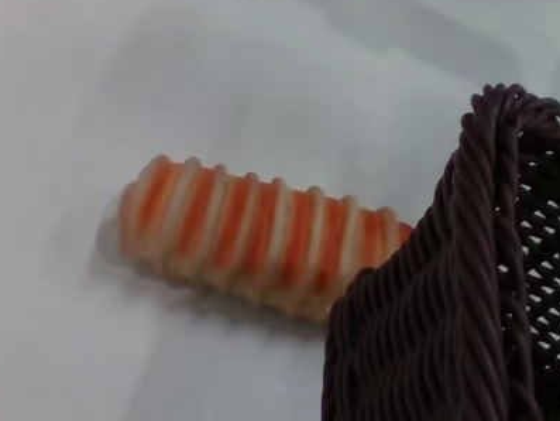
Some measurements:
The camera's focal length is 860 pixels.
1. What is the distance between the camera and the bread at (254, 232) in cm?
About 35.7 centimetres.
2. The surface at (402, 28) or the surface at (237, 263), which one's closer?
The surface at (237, 263).
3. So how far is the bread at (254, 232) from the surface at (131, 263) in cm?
About 5.9 centimetres.
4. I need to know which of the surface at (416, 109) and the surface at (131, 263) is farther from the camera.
The surface at (416, 109).
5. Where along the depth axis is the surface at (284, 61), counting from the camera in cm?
About 49.2 centimetres.
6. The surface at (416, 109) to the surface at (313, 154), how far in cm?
About 8.3 centimetres.
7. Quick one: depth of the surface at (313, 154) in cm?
About 45.3 centimetres.
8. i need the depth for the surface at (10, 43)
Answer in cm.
About 44.0 centimetres.
